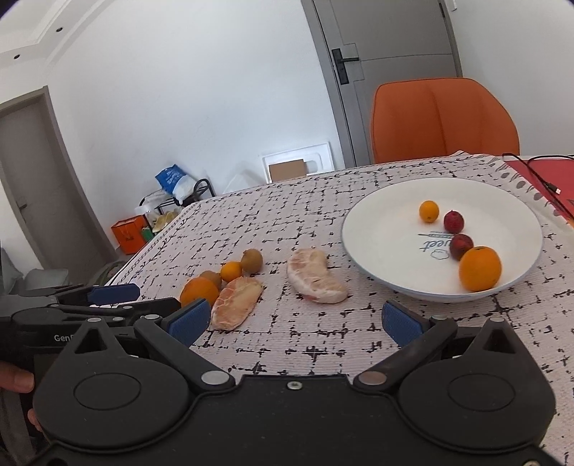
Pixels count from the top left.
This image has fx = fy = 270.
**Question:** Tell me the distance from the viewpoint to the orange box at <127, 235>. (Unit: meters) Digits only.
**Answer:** 2.229

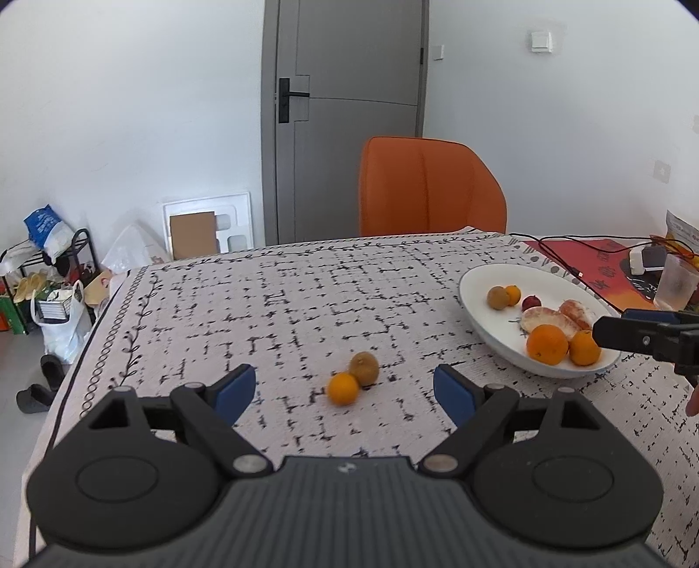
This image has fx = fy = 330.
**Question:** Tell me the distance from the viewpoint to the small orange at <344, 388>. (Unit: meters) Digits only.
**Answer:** 0.240

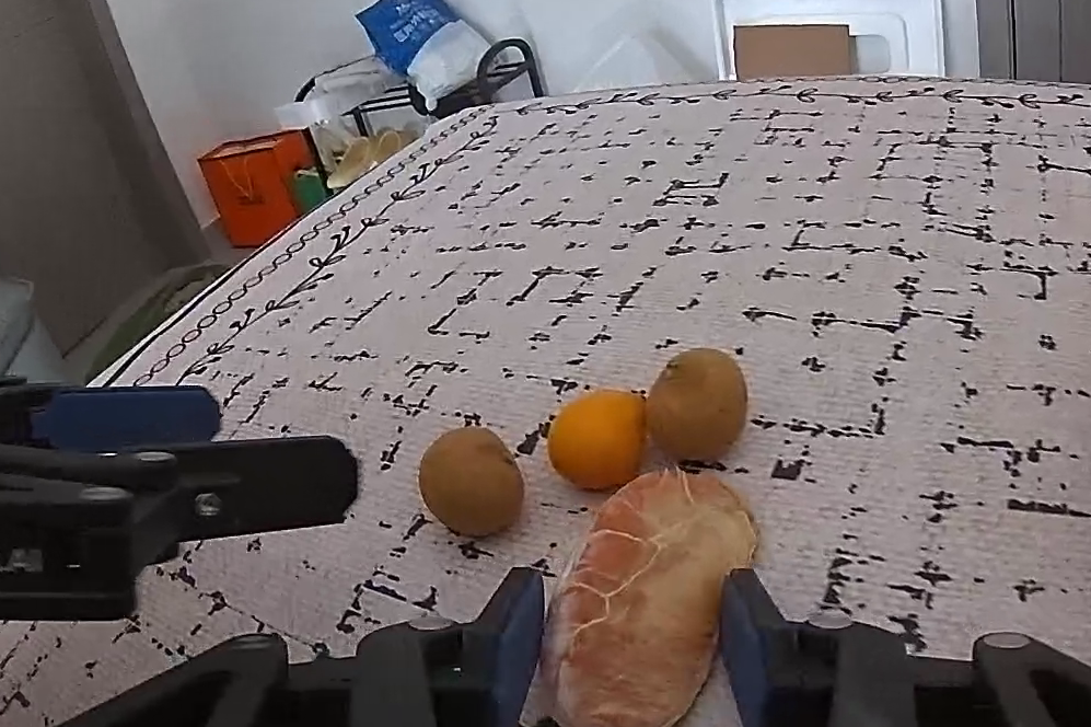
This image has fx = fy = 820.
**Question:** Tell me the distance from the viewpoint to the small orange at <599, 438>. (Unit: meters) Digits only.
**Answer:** 0.200

